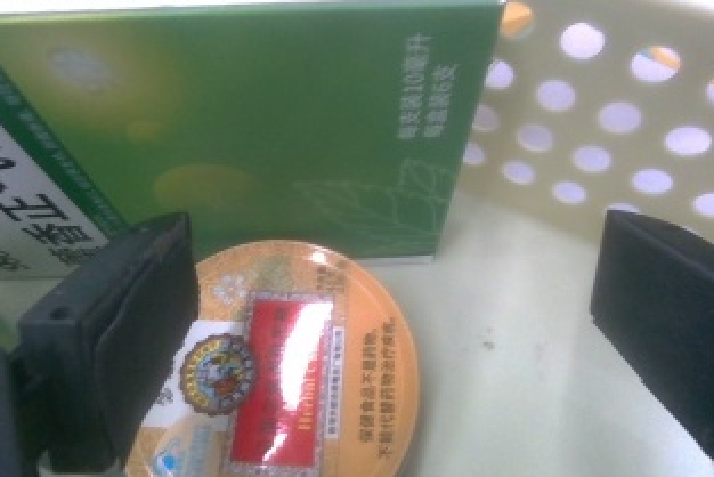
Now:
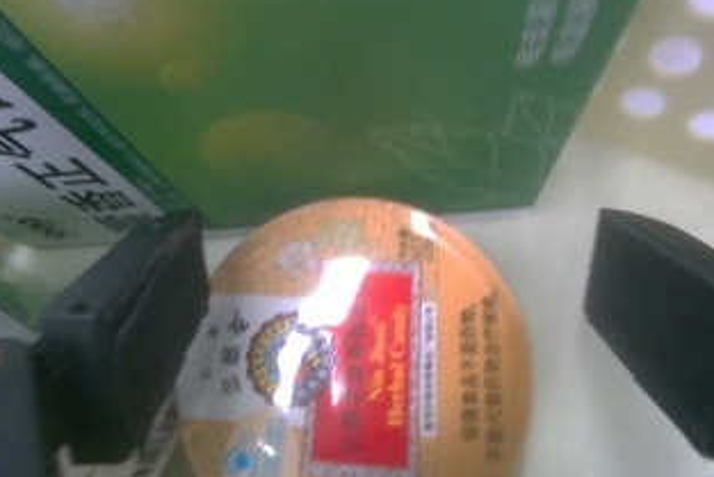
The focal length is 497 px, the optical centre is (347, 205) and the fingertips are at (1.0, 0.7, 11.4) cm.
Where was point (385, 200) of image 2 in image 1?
[307, 243]
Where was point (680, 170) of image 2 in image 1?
[553, 227]
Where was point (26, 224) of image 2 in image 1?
out of view
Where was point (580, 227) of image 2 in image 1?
[475, 271]
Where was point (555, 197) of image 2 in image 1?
[453, 247]
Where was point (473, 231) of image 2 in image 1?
[385, 274]
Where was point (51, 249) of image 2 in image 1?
[3, 281]
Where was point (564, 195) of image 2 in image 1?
[461, 245]
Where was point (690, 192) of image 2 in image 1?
[560, 246]
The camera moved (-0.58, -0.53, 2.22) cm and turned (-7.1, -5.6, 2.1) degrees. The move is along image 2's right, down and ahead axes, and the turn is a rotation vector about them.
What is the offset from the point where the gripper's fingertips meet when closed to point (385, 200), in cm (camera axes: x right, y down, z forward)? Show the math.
Same point in image 1: (307, 243)
Lens distortion: small
With the camera's turn undone = (307, 243) rotated by (7.1, 5.6, -2.1) degrees = (356, 182)
Parallax in x = 356 - 385 = -29 px
Pixels from centre = 356 - 347 = 9 px
Depth = (focal length * move right - pixels from centre * move ahead) / parallax = (497 * (-0.58) - 9 * 2.22) / (-29) = (-288.26 - 19.98) / (-29) = -308.24 / (-29) = 10.6 cm
Right of the camera = (x - centre x) * depth / focal length = (385 - 347) * 10.6 / 497 = 0.8 cm
Down from the camera = (y - centre y) * depth / focal length = (200 - 205) * 10.6 / 497 = -0.1 cm
From the fingertips = (right, down, depth) - fingertips = (0.8, -0.1, 10.6) - (1.0, 0.7, 11.4) = (-0.2, -0.8, -0.8) cm
Between the fingers? maybe
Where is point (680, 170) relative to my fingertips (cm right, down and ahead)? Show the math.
Same point in image 1: (553, 227)
Lens distortion: small
With the camera's turn undone = (553, 227) rotated by (7.1, 5.6, -2.1) degrees = (613, 156)
Parallax in x = 613 - 680 = -67 px
Pixels from centre = 613 - 347 = 266 px
Depth = (focal length * move right - pixels from centre * move ahead) / parallax = (497 * (-0.58) - 266 * 2.22) / (-67) = (-288.26 - 590.52) / (-67) = -878.78 / (-67) = 13.1 cm
Right of the camera = (x - centre x) * depth / focal length = (680 - 347) * 13.1 / 497 = 8.8 cm
Down from the camera = (y - centre y) * depth / focal length = (170 - 205) * 13.1 / 497 = -0.9 cm
From the fingertips = (right, down, depth) - fingertips = (8.8, -0.9, 13.1) - (1.0, 0.7, 11.4) = (7.8, -1.6, 1.7) cm
Between the fingers? no
